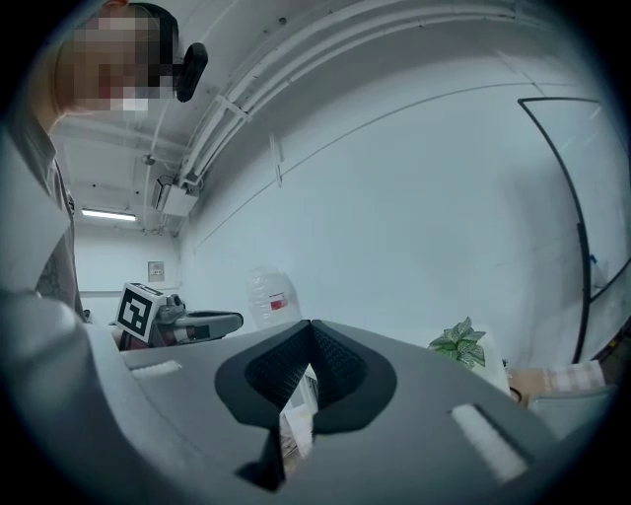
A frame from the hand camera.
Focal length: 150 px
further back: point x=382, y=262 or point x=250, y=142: point x=250, y=142
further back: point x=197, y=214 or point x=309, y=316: point x=197, y=214
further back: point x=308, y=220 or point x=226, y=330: point x=308, y=220
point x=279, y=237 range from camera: 118.9 centimetres
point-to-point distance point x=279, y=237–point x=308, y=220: 29.9 centimetres
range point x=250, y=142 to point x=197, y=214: 182.1 centimetres
